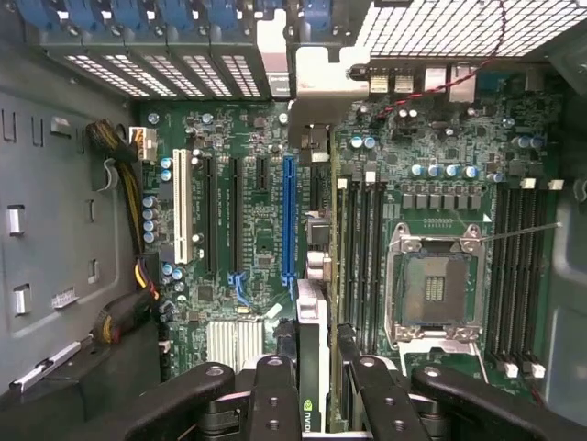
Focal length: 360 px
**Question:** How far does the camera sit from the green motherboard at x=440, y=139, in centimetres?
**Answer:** Approximately 27.4 cm.

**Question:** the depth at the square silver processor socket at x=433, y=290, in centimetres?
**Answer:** The camera is 28.5 cm from the square silver processor socket at x=433, y=290.

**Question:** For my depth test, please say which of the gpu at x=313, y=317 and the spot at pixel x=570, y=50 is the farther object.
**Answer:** The spot at pixel x=570, y=50 is more distant.

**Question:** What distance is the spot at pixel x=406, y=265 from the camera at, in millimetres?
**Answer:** Looks like 282 mm.

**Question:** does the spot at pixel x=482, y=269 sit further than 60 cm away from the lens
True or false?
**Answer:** false

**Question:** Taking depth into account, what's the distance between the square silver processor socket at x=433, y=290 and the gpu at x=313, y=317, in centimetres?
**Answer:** 18.2 cm

